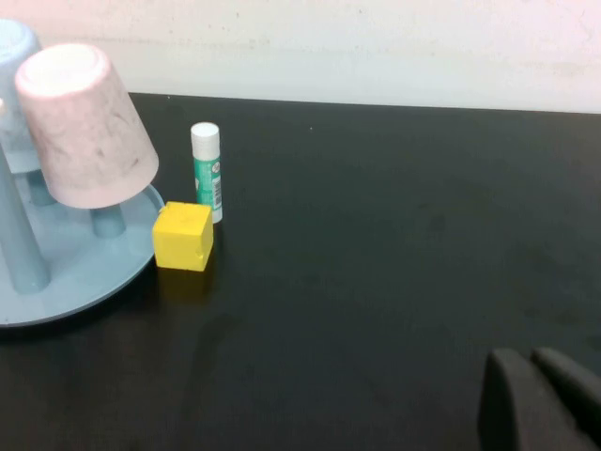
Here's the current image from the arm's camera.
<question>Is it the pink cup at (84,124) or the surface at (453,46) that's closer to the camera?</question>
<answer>pink cup at (84,124)</answer>
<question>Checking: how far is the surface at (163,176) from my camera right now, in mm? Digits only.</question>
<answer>468</answer>
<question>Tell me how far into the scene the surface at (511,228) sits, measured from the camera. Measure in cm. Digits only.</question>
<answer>44.5</answer>
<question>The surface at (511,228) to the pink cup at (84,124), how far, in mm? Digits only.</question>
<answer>318</answer>
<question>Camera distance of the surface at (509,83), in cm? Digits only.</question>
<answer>57.4</answer>
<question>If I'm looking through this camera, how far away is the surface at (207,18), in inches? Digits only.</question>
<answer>20.9</answer>
